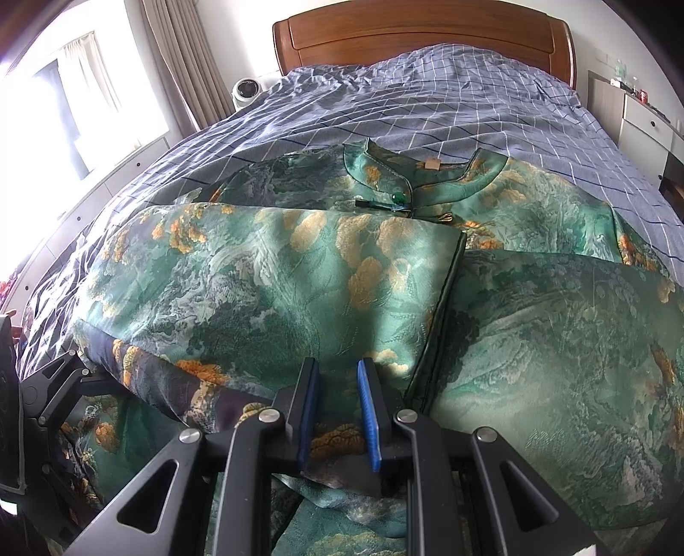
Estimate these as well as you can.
how far away is the spot at (497, 297) from the camera in this shot
(Unit: centimetres)
Answer:
10.3 cm
Say the depth of the spot at (250, 232). (Unit: centimetres)
Answer:
15.4 cm
Say the depth of the spot at (125, 324). (Unit: centimetres)
Answer:
13.5 cm
The spot at (319, 362) or the spot at (248, 256): which one is nearer the camera?
Answer:
The spot at (319, 362)
Now find how far the spot at (319, 362) is from the spot at (237, 147). (Unit: centimetres)
Answer:
55.7 cm
Need depth of the spot at (237, 147) from the camera. (Unit: centimetres)
Answer:
48.4 cm
What depth does the camera see the spot at (373, 88) at (centimetres)?
Answer:
79.2 cm
